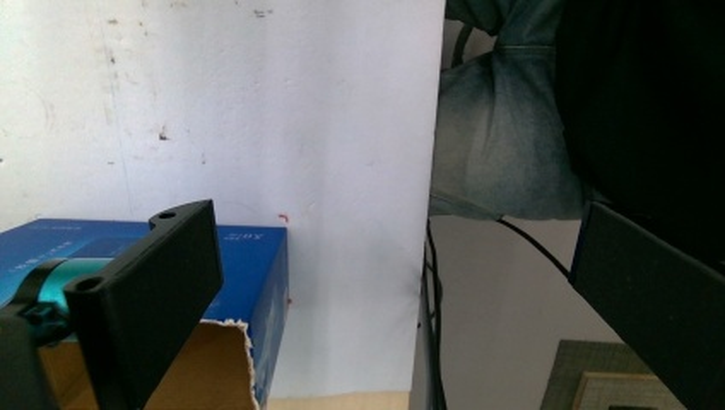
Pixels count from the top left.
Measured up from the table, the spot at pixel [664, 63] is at 1.0 in.
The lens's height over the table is 14.2 in.
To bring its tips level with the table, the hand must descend 10.0 in.
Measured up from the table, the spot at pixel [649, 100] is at 0.7 in.
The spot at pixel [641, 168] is 0.8 in above the table.
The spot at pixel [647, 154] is 0.9 in above the table.
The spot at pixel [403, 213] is 0.0 in above the table.
